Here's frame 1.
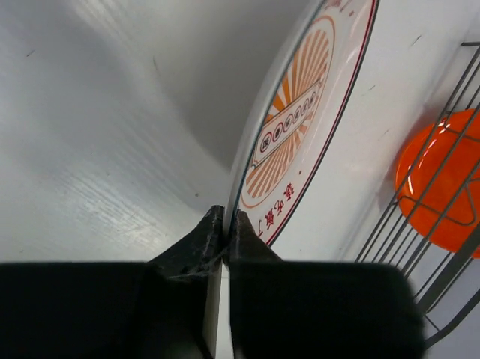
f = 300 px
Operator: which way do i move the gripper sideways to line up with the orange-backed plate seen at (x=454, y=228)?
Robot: Right
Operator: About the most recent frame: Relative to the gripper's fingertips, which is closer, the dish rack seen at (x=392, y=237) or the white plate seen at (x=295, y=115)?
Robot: The white plate
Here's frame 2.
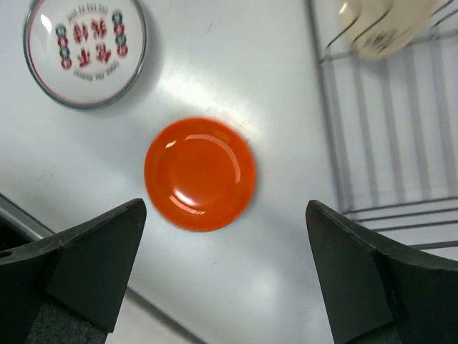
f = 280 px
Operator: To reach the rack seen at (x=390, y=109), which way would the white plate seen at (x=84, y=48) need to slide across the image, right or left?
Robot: Right
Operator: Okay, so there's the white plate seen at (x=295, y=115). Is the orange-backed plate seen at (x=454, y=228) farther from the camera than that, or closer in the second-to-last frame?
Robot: Farther
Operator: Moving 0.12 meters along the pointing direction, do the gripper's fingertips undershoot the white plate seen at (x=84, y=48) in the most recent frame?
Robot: Yes
